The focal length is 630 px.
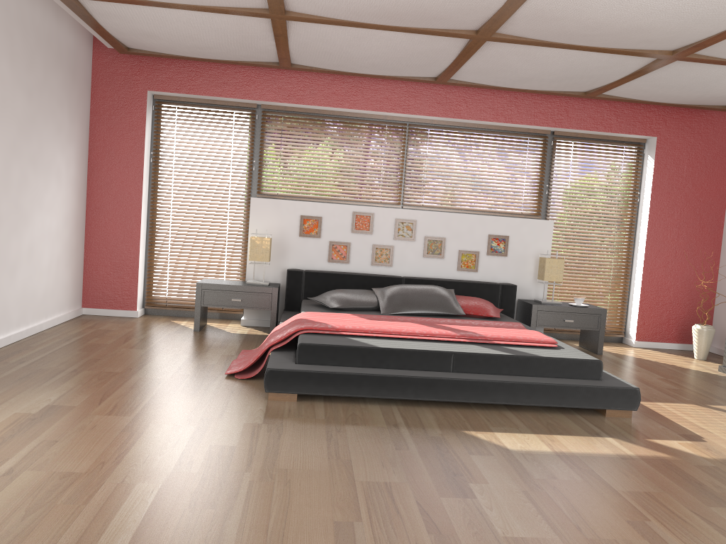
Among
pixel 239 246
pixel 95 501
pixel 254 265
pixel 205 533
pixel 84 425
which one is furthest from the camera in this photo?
pixel 239 246

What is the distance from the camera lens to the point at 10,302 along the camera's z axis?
4.42 metres

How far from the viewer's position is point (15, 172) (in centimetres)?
437

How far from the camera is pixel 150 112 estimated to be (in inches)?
233

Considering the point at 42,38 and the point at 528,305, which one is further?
the point at 528,305

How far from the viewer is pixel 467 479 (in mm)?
2596

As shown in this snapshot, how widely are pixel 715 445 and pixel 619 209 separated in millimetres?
3557

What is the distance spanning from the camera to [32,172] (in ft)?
15.2

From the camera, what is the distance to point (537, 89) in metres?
5.72

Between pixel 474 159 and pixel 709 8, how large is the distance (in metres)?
2.93

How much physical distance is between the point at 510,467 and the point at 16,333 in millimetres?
3614

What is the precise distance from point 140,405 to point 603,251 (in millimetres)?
4876

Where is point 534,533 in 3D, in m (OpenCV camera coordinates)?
(0.59, 0.90, 2.16)

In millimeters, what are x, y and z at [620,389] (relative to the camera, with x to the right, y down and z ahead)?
(1500, 689, 3669)

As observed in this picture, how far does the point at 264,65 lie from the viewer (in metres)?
5.56

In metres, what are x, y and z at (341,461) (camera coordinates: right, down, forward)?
(-0.09, 0.81, 2.69)

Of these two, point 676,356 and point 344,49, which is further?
point 676,356

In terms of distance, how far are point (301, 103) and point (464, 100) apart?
1.55 meters

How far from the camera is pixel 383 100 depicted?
5.94 meters

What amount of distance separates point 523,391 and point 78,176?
423cm

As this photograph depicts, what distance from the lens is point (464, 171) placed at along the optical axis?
20.5 ft

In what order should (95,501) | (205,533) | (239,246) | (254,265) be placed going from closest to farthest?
1. (205,533)
2. (95,501)
3. (254,265)
4. (239,246)

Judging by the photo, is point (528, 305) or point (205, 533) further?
point (528, 305)
